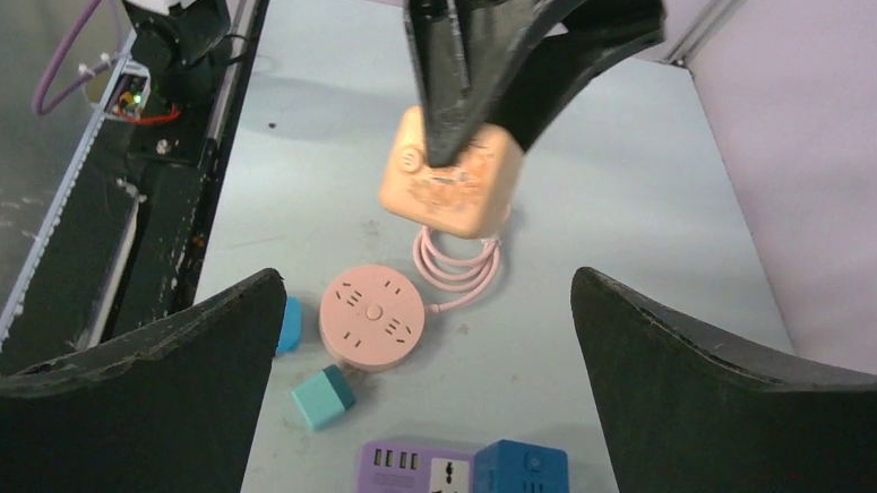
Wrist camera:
Q1. In this photo, is the gripper on the left or the right side of the blue cube socket located at (517, 467)?
A1. Left

Q2. Would you say the beige cube socket located at (454, 198) sits to the right of the claw?
A2. Yep

Q3. in the photo, does the beige cube socket located at (454, 198) have to go down or up to get to the blue cube socket located at (517, 467)?
A3. Down

